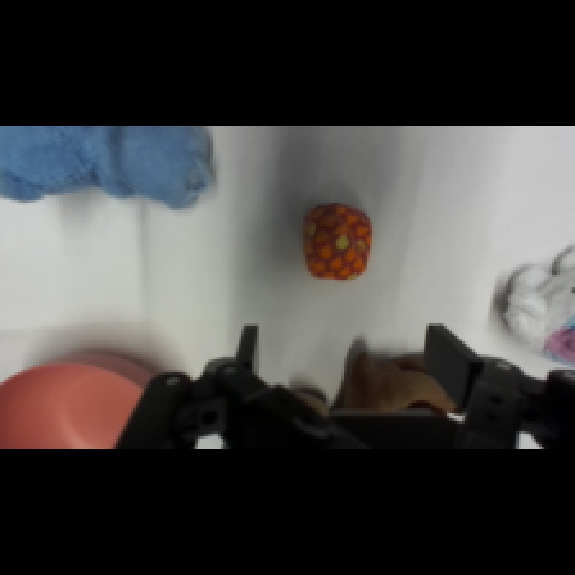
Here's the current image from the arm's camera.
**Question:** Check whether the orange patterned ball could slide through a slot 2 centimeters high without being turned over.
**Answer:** No

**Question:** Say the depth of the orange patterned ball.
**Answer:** Approximately 24.4 centimeters

